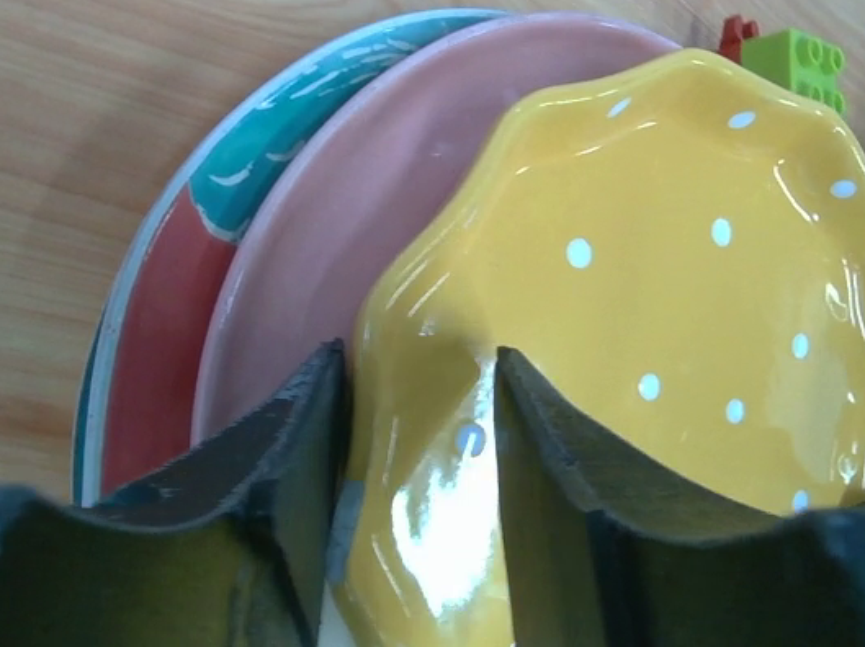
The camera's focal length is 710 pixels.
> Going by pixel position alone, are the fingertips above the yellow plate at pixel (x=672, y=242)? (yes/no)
No.
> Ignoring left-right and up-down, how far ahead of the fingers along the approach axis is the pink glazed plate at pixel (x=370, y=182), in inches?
1.0
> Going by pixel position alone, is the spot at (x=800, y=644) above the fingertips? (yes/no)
No.
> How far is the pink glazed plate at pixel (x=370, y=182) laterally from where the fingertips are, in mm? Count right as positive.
-10
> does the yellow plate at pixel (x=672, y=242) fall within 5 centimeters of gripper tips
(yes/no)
No.
